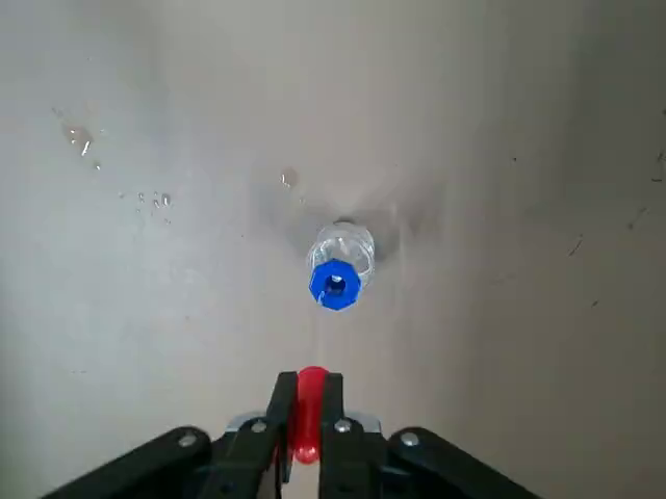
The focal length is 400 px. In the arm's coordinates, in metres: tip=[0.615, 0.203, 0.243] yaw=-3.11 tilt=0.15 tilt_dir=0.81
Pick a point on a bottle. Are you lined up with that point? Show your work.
Bottle: pixel (340, 257)
Where the gripper would land: (343, 287)
Offset right in the image ≈ -0.003 m
Offset up in the image ≈ 0.018 m
Image right, in the arm's axes = (cos(yaw), sin(yaw)) = (cos(-3.11), sin(-3.11)) = (-1.000, -0.032)
Image up, in the arm's axes = (-sin(yaw), cos(yaw)) = (0.032, -1.000)
Move = offset right · image right + offset up · image up = -0.003 · (-1.000, -0.032) + 0.018 · (0.032, -1.000) = (0.004, -0.018) m
Target = tip + move = (0.615, 0.203) + (0.004, -0.018) = (0.619, 0.185) m
Length of the move = √(0.004² + (-0.018)²) = 0.018 m
Lined up (within 0.02 m)? 0.018 < 0.02, so yes
